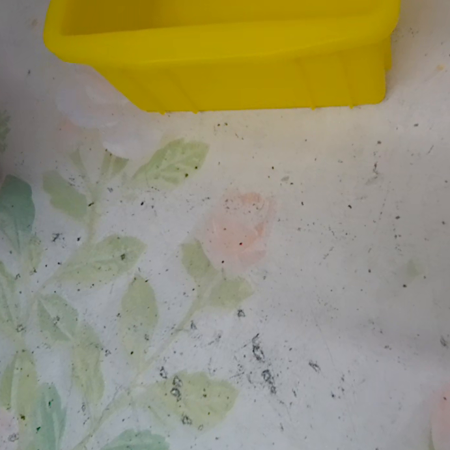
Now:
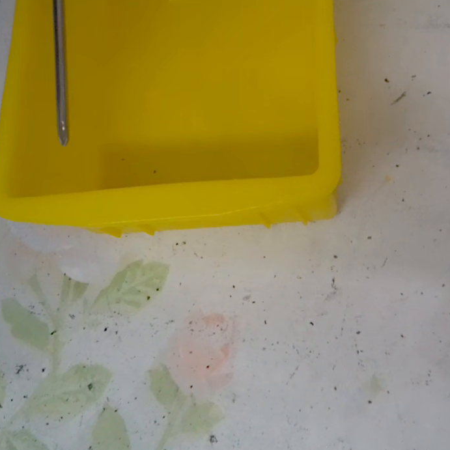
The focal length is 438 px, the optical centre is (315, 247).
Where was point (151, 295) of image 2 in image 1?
[189, 172]
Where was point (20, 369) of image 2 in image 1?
[56, 237]
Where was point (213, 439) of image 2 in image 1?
[241, 314]
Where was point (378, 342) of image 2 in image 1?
[417, 227]
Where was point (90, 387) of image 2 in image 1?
[123, 257]
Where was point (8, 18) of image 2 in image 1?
out of view
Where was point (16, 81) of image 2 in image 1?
out of view
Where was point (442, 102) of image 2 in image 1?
out of view
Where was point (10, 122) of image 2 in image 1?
out of view
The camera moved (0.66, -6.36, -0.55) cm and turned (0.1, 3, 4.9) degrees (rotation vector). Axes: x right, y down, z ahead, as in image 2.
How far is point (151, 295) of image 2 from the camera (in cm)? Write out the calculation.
In image 1: (189, 172)
Lens distortion: small, but non-square pixels can throw off triangulation
Depth ≈ 27.5 cm
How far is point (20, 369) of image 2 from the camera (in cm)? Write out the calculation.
In image 1: (56, 237)
Lens distortion: small, but non-square pixels can throw off triangulation
Depth ≈ 28.1 cm
